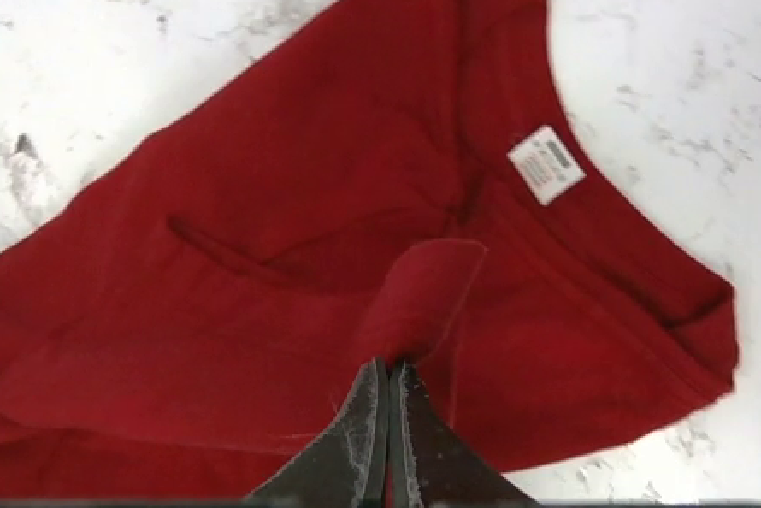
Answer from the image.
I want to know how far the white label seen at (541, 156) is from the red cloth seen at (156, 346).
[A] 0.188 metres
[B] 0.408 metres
A
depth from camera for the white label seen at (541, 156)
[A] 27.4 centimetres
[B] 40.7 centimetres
A
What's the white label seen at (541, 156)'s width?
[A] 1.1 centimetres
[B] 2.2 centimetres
B
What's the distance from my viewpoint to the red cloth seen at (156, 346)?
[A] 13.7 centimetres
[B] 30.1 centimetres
B
